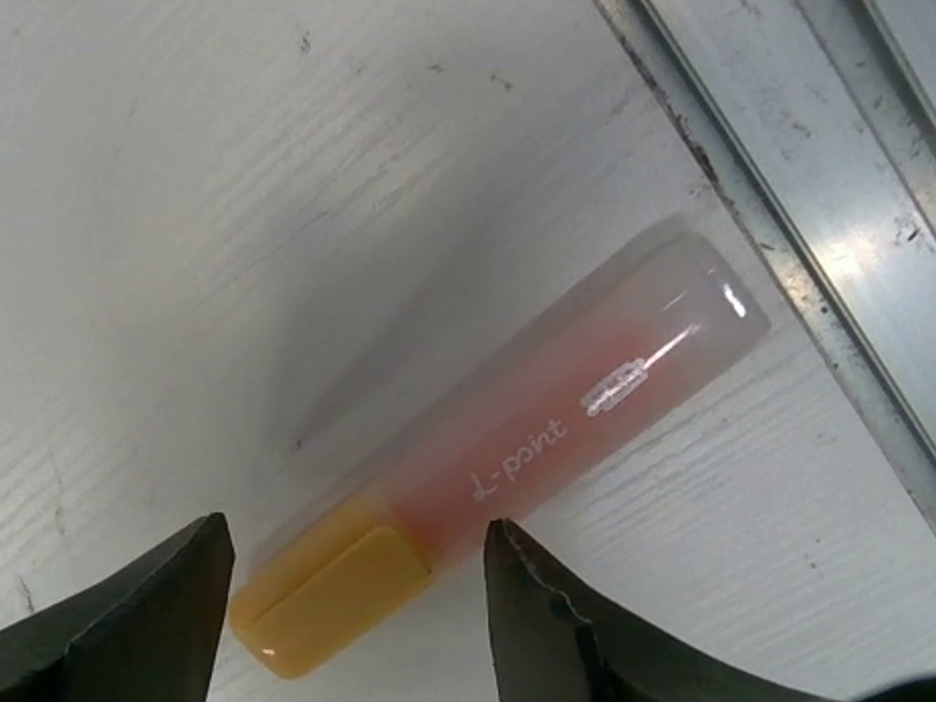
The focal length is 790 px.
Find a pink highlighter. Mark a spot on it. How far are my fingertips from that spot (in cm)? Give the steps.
Where the fingertips would meet: at (356, 539), depth ~ 14.9 cm
Pink highlighter: at (656, 323), depth ~ 14.4 cm
Ahead = object depth - fingertip depth = 14.4 - 14.9 = -0.5 cm
Right of the fingertips ~ 5.5 cm
Down from the fingertips ~ -4.0 cm
Distance = sqrt(ahead**2 + right**2 + down**2) = sqrt((-0.5)**2 + 5.5**2 + (-4.0)**2) = 6.8 cm
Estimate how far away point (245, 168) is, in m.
0.14
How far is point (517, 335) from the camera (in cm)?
14.8
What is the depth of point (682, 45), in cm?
13.3
